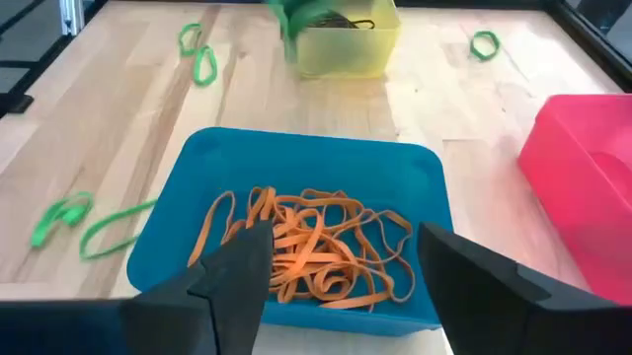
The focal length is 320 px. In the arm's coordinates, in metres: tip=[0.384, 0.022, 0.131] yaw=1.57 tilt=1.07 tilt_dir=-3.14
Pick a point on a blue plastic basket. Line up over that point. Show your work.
Blue plastic basket: pixel (387, 174)
Where the gripper would land: (339, 314)
Error right in the picture ≈ 0.044 m
Error up in the picture ≈ 0.113 m
Picture right, in the arm's axes = (cos(yaw), sin(yaw)) = (cos(1.57), sin(1.57)) = (0.001, 1.000)
Picture up, in the arm's axes = (-sin(yaw), cos(yaw)) = (-1.000, 0.001)
Move = error right × picture right + error up × picture up = 0.044 × (0.001, 1.000) + 0.113 × (-1.000, 0.001) = (-0.113, 0.044) m
Goal = tip + move = (0.384, 0.022) + (-0.113, 0.044) = (0.271, 0.066) m
Length of the move = √((-0.113)² + 0.044²) = 0.121 m
Lined up already (within 0.02 m)? 0.121 ≥ 0.02, so no
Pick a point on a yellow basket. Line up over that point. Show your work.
Yellow basket: pixel (339, 52)
Where the gripper would land: (339, 314)
Error right in the picture ≈ 0.013 m
Error up in the picture ≈ 0.290 m
Picture right, in the arm's axes = (cos(yaw), sin(yaw)) = (cos(1.57), sin(1.57)) = (0.001, 1.000)
Picture up, in the arm's axes = (-sin(yaw), cos(yaw)) = (-1.000, 0.001)
Move = error right × picture right + error up × picture up = 0.013 × (0.001, 1.000) + 0.290 × (-1.000, 0.001) = (-0.290, 0.013) m
Goal = tip + move = (0.384, 0.022) + (-0.290, 0.013) = (0.094, 0.035) m
Length of the move = √((-0.290)² + 0.013²) = 0.290 m
Lined up already (within 0.02 m)? 0.290 ≥ 0.02, so no
